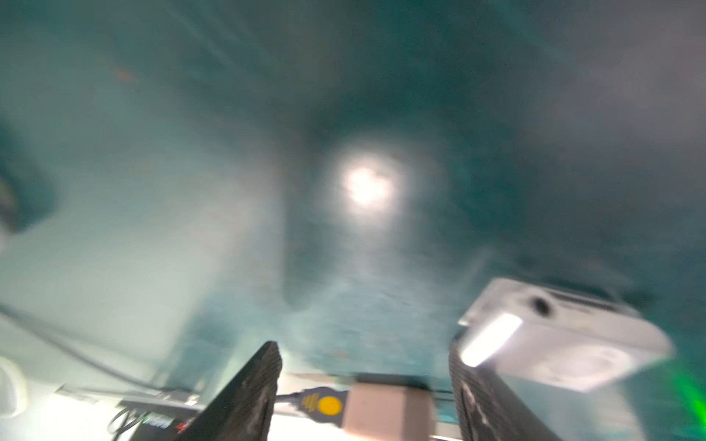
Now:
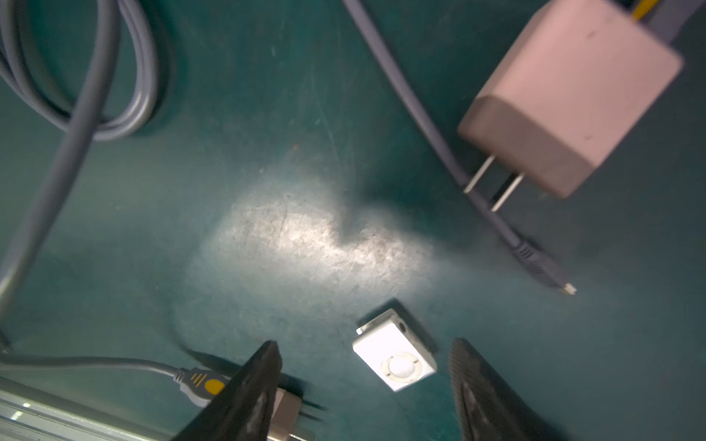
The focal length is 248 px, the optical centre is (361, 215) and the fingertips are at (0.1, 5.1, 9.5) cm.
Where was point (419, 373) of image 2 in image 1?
[622, 364]
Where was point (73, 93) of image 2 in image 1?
out of view
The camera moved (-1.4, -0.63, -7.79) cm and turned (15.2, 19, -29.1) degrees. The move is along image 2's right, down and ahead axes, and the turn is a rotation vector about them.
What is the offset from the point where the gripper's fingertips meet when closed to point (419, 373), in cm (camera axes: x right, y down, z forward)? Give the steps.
In image 1: (622, 364)
Lens distortion: small
Without the rotation = (622, 364) rotated by (-15.2, -19, 29.1) degrees = (421, 524)
Parallax in y = 524 - 373 = 151 px
Pixels from centre = 524 - 215 = 309 px
Depth = (focal length * move down - pixels from centre * move ahead) / parallax = (248 * (-0.63) - 309 * (-7.79)) / 151 = (-156.24 - (-2407.11)) / 151 = 2250.87 / 151 = 14.9 cm
Right of the camera: about 3.5 cm
Down from the camera: about 8.9 cm
Offset = (right, down, depth) - fingertips = (3.5, 8.9, 14.9) - (0.1, 5.1, 9.5) = (3.4, 3.8, 5.4) cm
Between the fingers? no
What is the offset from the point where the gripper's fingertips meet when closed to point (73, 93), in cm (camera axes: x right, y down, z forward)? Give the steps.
In image 1: out of view, so can't triangulate
Depth: about 12.8 cm
Right of the camera: about -15.0 cm
Down from the camera: about -5.9 cm
Offset = (right, down, depth) - fingertips = (-15.0, -5.9, 12.8) - (0.1, 5.1, 9.5) = (-15.1, -11.0, 3.3) cm
Between the fingers? no
